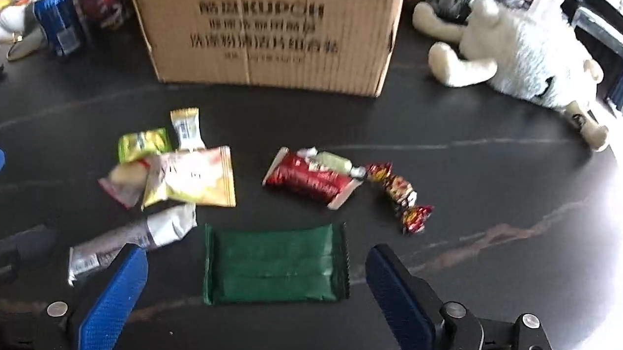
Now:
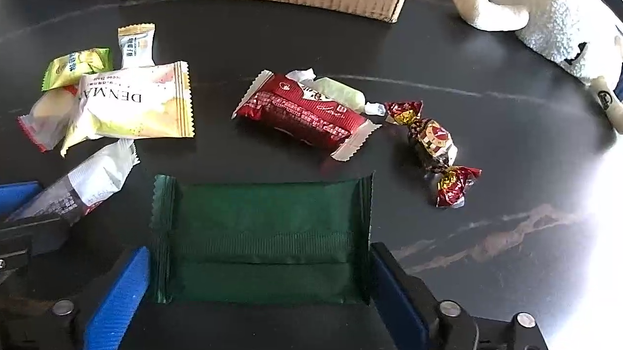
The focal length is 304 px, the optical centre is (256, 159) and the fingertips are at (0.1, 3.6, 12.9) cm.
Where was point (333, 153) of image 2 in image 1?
[328, 204]
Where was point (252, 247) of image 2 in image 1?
[265, 267]
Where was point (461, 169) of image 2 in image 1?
[419, 207]
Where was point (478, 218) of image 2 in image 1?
[438, 239]
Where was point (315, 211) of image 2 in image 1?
[305, 245]
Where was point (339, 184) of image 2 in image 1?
[321, 227]
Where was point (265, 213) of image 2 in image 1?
[273, 247]
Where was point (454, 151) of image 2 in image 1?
[414, 195]
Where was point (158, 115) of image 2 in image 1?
[213, 189]
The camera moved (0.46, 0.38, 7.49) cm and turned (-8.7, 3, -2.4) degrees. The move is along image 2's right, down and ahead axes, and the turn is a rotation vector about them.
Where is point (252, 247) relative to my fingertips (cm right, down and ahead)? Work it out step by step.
In image 1: (265, 267)
Lens distortion: too large to triangulate
Estimated depth ~ 10.9 cm
Right of the camera = (x - centre x) * depth / focal length = (252 - 256) * 10.9 / 304 = -0.1 cm
Down from the camera = (y - centre y) * depth / focal length = (247 - 159) * 10.9 / 304 = 3.2 cm
Offset = (right, down, depth) - fingertips = (-0.1, 3.2, 10.9) - (0.1, 3.6, 12.9) = (-0.2, -0.4, -2.0) cm
Is that point where the fingertips would close? yes
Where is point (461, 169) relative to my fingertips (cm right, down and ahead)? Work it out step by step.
In image 1: (419, 207)
Lens distortion: too large to triangulate
Estimated depth ~ 11.9 cm
Right of the camera ~ 9.6 cm
Down from the camera ~ 0.5 cm
Offset = (right, down, depth) - fingertips = (9.6, 0.5, 11.9) - (0.1, 3.6, 12.9) = (9.5, -3.1, -1.0) cm
Is that point where the fingertips would close? no
